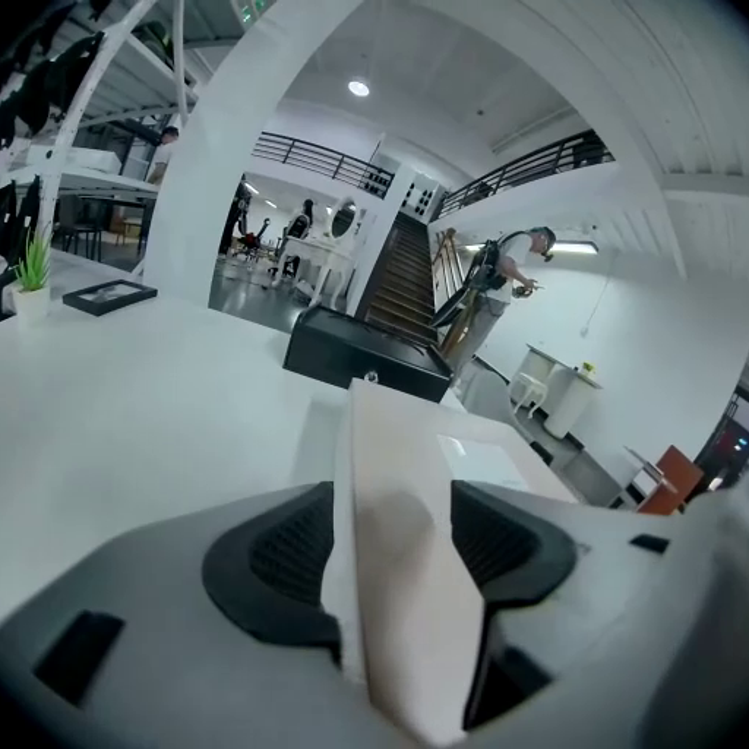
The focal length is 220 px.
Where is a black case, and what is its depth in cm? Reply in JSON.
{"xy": [332, 347], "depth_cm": 29.5}
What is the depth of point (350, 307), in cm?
278.0
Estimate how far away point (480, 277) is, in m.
1.533
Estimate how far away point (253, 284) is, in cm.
278.9
